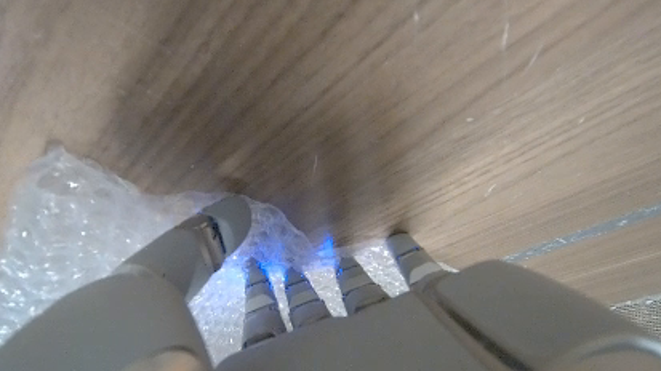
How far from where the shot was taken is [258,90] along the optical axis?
3.52 inches

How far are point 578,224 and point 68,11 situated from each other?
204 millimetres

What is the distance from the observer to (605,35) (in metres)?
0.101

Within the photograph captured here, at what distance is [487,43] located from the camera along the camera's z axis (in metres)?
0.095

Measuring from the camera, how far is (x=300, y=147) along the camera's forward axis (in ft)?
0.351

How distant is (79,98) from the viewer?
8.0 centimetres

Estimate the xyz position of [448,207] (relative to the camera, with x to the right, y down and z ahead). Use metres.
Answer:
(0.045, 0.009, 0.149)

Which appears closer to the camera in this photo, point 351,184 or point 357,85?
point 357,85

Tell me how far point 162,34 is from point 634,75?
12.2 centimetres

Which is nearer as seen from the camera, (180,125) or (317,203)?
(180,125)

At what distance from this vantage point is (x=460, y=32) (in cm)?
9.1

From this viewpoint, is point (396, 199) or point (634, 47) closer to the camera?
point (634, 47)

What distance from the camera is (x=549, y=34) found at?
9.7 centimetres

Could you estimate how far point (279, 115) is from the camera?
0.316 ft

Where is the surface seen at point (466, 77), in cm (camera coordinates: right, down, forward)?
(3.4, -2.5, 10.1)

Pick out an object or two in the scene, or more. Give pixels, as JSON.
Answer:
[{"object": "sheet", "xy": [64, 248]}]

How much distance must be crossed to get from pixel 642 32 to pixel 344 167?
77mm
